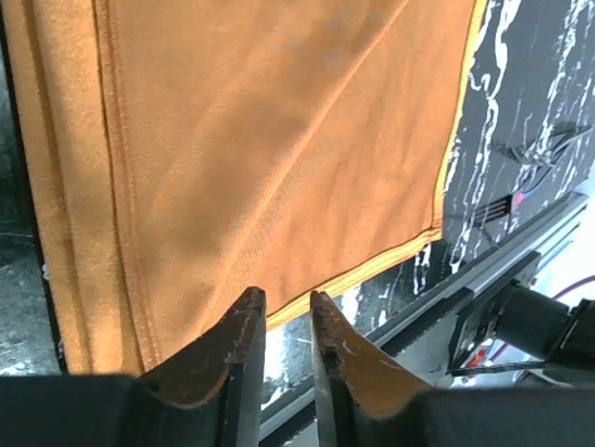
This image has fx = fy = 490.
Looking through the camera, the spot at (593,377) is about 42cm away.
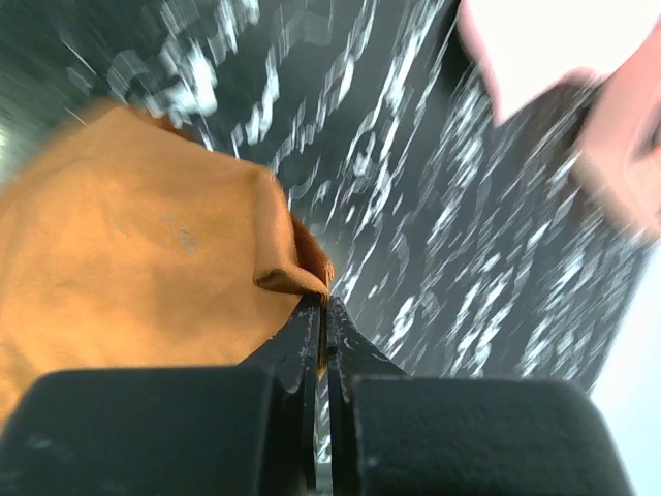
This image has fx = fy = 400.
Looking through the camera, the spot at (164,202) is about 23cm away.
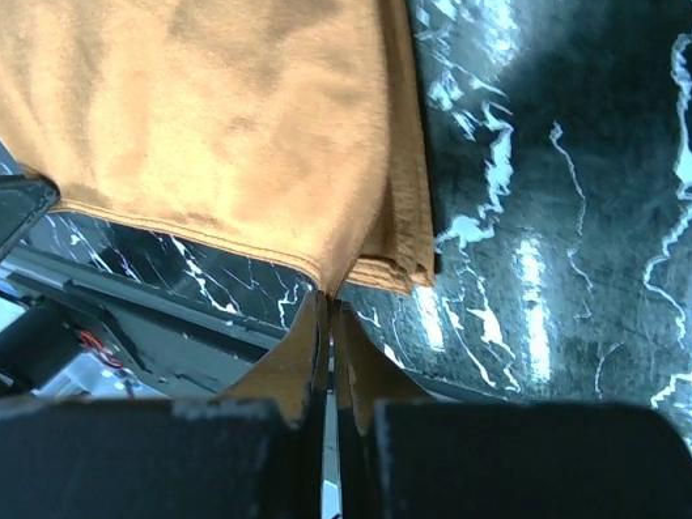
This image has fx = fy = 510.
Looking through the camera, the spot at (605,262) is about 13cm away.
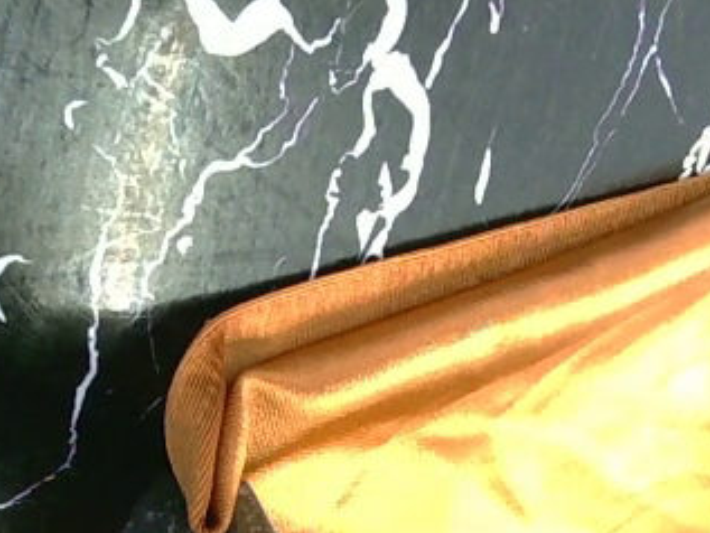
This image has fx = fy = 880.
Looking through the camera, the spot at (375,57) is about 13cm away.
